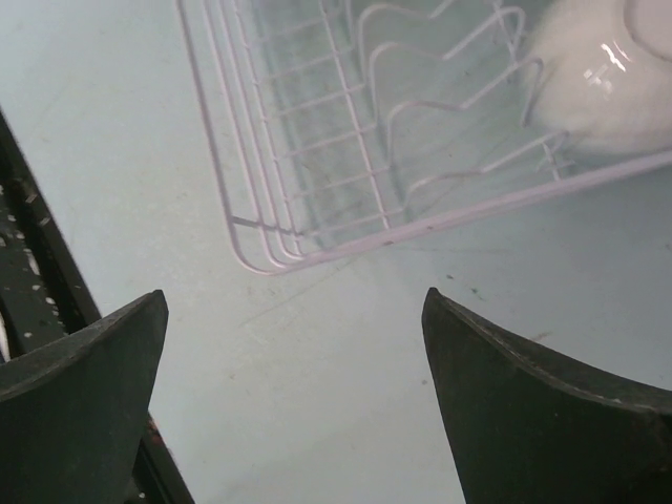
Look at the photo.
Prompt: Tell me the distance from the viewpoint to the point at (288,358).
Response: 32.4 centimetres

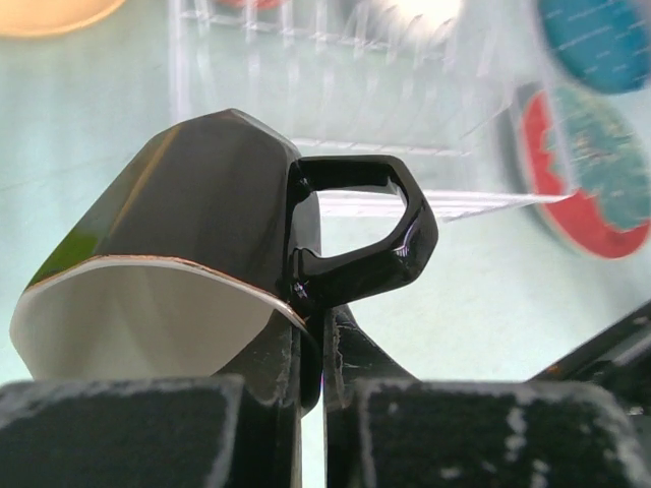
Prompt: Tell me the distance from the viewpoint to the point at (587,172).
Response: 52.8 centimetres

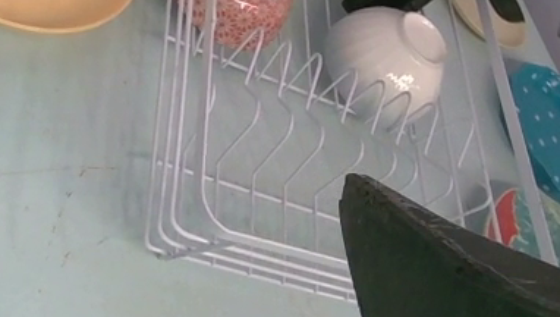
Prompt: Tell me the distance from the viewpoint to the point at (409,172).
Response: 64.3 centimetres

